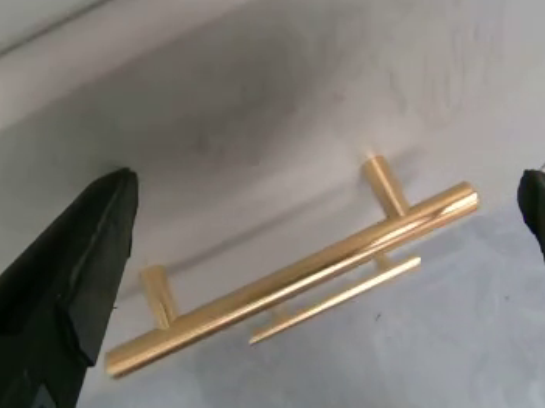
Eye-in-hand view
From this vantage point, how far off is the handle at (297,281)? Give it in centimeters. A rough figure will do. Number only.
20

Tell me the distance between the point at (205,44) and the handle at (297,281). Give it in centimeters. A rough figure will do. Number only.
10

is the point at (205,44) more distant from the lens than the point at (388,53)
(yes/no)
no

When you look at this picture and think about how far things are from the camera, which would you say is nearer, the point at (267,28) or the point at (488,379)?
point at (267,28)

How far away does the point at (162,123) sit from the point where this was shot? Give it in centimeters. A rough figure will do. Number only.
15

